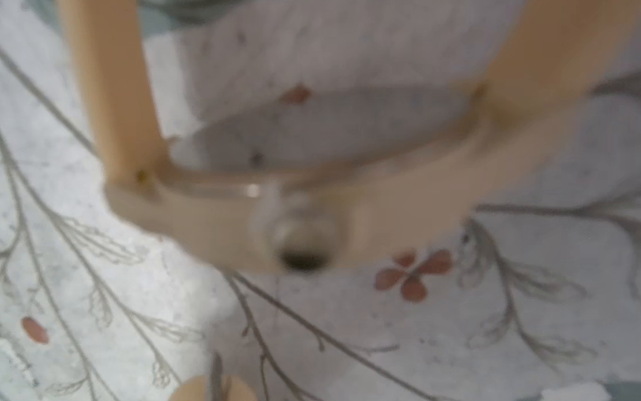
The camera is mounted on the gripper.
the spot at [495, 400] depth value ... 89 mm
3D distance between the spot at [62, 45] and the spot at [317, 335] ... 65 mm
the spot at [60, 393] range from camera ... 84 mm
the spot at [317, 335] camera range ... 78 mm
